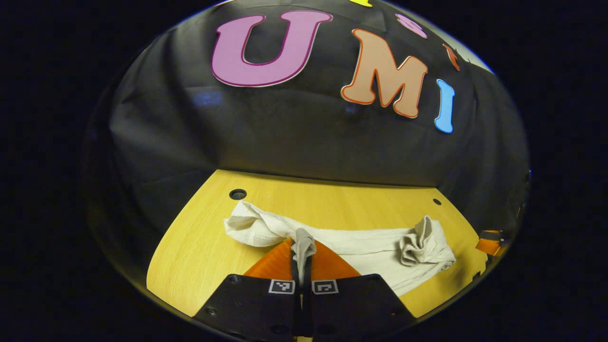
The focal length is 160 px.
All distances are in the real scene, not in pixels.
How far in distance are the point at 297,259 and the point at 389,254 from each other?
0.283 metres

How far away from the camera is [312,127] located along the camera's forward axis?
1.332 feet

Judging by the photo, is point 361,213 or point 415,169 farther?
point 415,169

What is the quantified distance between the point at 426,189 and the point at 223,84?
97.0 centimetres

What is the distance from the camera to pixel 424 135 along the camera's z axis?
17.21 inches

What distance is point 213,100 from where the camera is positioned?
0.318 metres

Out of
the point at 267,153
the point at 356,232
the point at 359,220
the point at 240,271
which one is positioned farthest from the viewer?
the point at 267,153

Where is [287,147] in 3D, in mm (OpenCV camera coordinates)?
(-48, -91, 446)

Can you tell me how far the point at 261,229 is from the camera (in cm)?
20.4

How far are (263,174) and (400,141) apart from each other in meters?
0.515

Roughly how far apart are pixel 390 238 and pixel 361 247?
90mm

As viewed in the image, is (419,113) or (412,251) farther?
(419,113)

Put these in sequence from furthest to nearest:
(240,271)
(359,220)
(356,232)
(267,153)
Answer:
(267,153), (359,220), (356,232), (240,271)

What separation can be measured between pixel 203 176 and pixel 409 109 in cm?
77.9

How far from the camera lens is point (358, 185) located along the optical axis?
562 mm

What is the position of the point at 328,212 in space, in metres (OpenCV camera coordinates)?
(0.071, 0.121, 0.406)

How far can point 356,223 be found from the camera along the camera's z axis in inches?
14.64

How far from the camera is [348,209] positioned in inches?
16.79

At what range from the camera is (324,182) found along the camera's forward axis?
0.547 m

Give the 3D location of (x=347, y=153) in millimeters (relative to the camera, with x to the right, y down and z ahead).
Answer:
(144, -76, 474)

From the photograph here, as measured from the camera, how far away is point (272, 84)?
312mm

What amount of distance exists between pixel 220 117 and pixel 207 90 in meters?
0.102

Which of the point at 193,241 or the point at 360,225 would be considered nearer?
the point at 193,241
